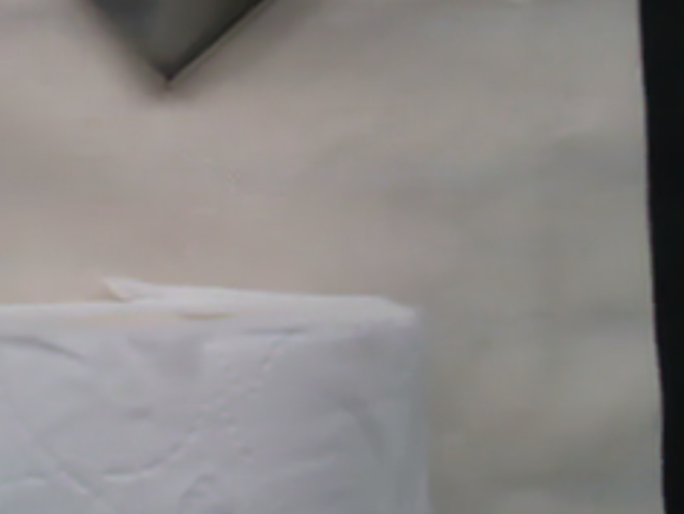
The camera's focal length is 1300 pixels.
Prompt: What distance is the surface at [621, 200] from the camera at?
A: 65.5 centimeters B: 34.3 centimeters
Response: B

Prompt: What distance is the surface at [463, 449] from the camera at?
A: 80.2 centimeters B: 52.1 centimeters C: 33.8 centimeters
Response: C

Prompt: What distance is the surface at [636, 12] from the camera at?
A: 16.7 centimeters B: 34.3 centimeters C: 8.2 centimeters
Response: B

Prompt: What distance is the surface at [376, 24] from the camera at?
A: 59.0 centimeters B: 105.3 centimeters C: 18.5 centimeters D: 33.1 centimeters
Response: D

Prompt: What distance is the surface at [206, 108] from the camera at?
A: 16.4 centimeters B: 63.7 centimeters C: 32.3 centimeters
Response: C

